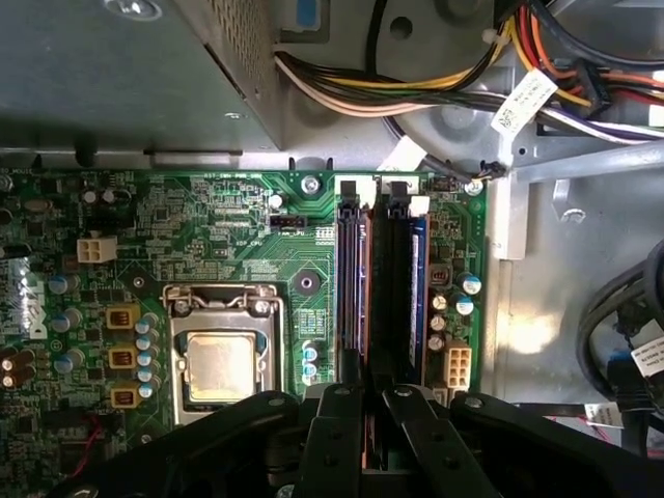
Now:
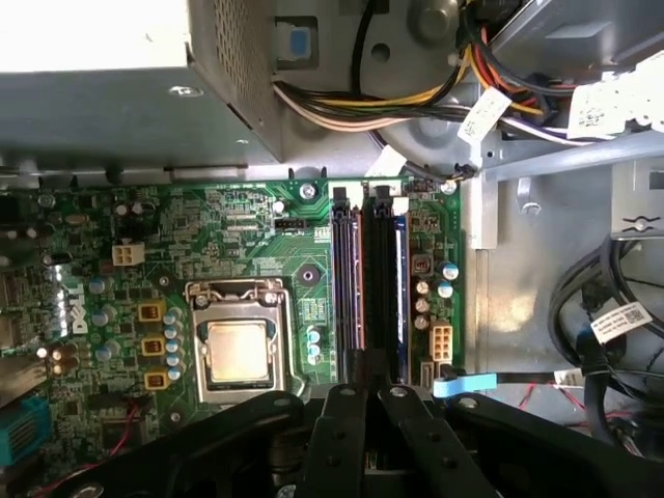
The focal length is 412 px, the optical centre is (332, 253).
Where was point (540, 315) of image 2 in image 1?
[566, 337]
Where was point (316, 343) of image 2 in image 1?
[313, 362]
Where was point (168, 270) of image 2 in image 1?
[144, 270]
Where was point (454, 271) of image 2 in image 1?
[477, 284]
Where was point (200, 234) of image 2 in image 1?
[183, 230]
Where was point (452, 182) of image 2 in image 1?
[478, 181]
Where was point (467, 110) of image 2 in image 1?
[500, 97]
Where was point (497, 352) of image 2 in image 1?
[517, 376]
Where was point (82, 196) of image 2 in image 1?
[45, 179]
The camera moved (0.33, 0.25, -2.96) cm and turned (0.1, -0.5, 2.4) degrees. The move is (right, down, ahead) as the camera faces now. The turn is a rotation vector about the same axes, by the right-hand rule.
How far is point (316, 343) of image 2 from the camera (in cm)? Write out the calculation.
Match in image 1: (313, 362)
Lens distortion: small
Without the rotation = (313, 362) rotated by (-0.1, 0.5, -2.4) degrees = (321, 363)
Parallax in y = 363 - 343 = 20 px
Pixels from centre = 363 - 253 = 110 px
Depth = (focal length × move down - pixels from centre × move ahead) / parallax = (412 × 0.25 - 110 × (-2.96)) / 20 = (103 - (-325.6)) / 20 = 428.6 / 20 = 21.4 cm
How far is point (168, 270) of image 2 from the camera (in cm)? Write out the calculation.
Match in image 1: (144, 270)
Lens distortion: small
Without the rotation = (144, 270) rotated by (-0.1, 0.5, -2.4) degrees = (149, 278)
Parallax in x = 149 - 168 = -19 px
Pixels from centre = 149 - 332 = -183 px
Depth = (focal length × move right - pixels from centre × move ahead) / parallax = (412 × 0.33 - (-183) × (-2.96)) / (-19) = (135.96 - 541.68) / (-19) = -405.72 / (-19) = 21.4 cm
